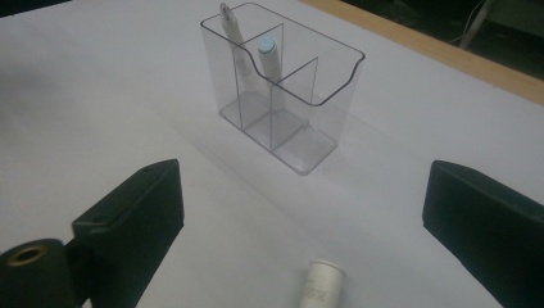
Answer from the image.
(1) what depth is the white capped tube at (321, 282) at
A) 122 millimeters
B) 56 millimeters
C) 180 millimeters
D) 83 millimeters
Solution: C) 180 millimeters
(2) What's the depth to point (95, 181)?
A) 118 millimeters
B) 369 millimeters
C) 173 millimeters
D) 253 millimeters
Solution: D) 253 millimeters
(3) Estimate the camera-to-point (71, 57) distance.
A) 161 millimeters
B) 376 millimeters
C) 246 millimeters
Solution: B) 376 millimeters
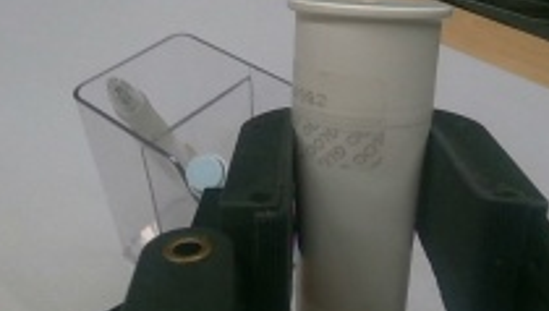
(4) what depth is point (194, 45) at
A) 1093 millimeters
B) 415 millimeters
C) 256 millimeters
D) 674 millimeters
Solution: C) 256 millimeters
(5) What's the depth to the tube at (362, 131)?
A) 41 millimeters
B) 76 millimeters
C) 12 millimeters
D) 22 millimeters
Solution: B) 76 millimeters
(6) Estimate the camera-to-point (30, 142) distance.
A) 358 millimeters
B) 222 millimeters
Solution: A) 358 millimeters
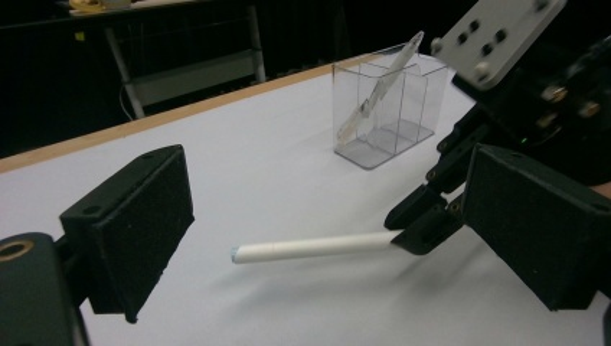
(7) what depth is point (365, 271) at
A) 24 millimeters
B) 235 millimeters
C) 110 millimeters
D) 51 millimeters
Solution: B) 235 millimeters
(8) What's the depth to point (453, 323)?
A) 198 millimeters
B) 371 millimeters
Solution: A) 198 millimeters
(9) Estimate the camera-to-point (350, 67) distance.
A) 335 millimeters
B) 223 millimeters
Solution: A) 335 millimeters
